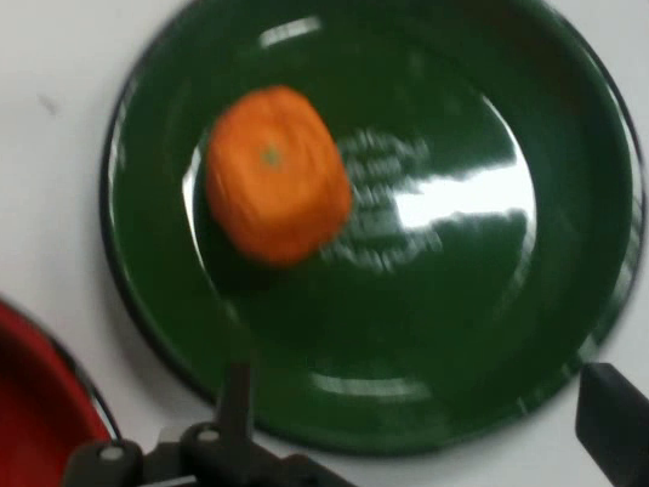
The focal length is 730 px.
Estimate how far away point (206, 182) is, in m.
0.304
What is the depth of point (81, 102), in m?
0.345
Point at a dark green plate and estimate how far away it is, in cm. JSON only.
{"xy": [483, 326], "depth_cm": 31.3}
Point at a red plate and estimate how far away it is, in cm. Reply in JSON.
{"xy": [10, 372], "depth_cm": 29.3}
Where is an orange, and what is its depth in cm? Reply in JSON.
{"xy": [275, 174], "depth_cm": 28.5}
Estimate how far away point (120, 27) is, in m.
0.356
